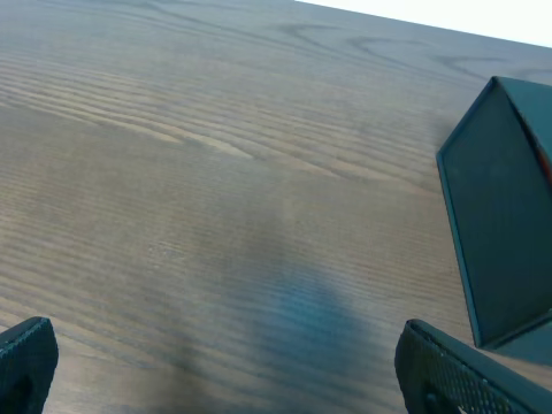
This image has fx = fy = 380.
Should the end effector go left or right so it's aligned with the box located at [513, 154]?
right
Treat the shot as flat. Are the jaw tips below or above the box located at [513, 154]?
below
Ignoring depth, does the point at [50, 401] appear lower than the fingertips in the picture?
yes
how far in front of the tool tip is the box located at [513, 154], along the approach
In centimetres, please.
about 15.5 centimetres
